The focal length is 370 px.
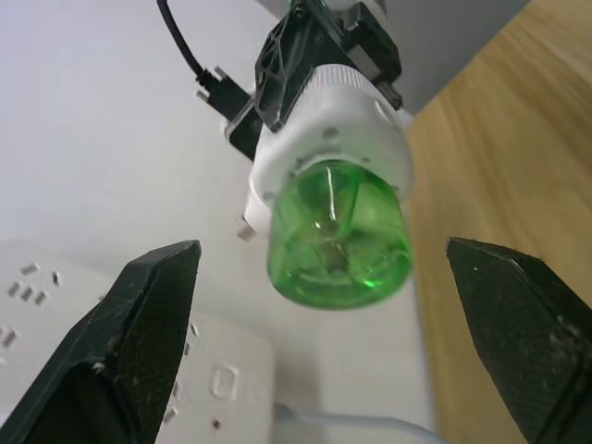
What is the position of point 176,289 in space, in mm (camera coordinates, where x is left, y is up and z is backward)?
(27, -15, -81)

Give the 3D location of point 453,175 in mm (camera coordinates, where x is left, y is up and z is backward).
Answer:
(-212, 61, -491)

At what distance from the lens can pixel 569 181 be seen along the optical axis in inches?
13.15

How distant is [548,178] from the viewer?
35.7 cm

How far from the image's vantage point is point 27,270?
0.193 meters

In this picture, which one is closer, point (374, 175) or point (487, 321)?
point (487, 321)

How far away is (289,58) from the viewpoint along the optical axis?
5.08 inches

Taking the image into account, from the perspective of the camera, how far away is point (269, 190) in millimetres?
129

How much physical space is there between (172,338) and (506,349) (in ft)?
0.232

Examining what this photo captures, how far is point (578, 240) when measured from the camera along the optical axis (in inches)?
11.96

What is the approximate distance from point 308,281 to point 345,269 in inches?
0.48

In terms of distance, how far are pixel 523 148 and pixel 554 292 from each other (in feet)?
1.315

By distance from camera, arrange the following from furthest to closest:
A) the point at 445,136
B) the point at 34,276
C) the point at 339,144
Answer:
the point at 445,136 > the point at 34,276 > the point at 339,144

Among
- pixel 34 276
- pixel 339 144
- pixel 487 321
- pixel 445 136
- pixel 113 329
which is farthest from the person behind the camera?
pixel 445 136

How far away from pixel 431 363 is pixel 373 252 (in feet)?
1.091

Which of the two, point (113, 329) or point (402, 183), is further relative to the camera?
point (402, 183)

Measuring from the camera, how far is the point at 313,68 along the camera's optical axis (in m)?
0.128

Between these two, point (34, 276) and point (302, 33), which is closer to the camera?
point (302, 33)

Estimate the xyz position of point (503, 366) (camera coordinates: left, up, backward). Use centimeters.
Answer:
(-4.4, -3.1, -7.6)

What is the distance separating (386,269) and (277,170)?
4.8 centimetres

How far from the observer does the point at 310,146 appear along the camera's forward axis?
4.63 inches

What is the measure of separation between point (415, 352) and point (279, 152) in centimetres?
36.5

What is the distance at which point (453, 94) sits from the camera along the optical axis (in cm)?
55.7
